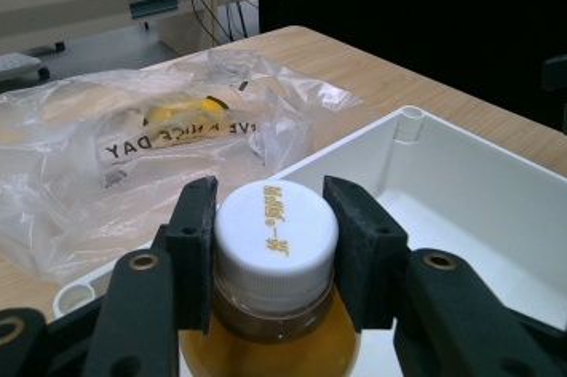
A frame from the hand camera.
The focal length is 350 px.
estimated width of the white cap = 2.7cm
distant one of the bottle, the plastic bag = the plastic bag
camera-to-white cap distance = 8.4cm
